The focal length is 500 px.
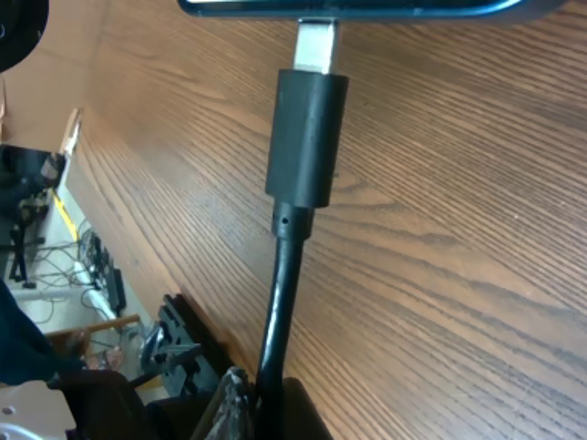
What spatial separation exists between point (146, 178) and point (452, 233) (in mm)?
415

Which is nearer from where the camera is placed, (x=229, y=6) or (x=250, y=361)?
(x=229, y=6)

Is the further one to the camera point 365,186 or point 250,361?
point 250,361

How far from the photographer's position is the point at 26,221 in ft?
11.795

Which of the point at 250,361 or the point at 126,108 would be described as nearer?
the point at 250,361

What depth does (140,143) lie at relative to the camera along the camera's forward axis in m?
0.625

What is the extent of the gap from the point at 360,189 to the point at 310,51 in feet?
0.936

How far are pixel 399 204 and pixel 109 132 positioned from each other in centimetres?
51.2

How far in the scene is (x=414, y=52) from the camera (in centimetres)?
33.5

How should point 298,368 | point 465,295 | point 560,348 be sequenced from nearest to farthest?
point 560,348
point 465,295
point 298,368

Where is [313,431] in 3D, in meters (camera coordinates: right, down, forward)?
(0.003, 0.030, 0.071)

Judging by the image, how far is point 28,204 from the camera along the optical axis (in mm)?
3581

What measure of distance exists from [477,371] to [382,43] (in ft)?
0.742

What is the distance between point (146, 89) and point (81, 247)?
3.018m

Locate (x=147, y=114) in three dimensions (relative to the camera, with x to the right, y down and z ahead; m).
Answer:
(-0.182, -0.132, 0.615)

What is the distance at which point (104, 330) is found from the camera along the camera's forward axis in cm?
265.0

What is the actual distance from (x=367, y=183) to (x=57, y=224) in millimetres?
3796

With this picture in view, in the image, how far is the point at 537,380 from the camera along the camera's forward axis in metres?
0.266

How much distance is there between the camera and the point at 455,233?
30.5 cm

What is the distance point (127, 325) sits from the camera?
2.701m

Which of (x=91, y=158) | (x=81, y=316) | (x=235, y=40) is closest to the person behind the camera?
(x=235, y=40)

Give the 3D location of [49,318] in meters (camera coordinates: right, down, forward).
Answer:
(-1.791, 0.720, 3.577)

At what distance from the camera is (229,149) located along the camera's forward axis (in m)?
0.480
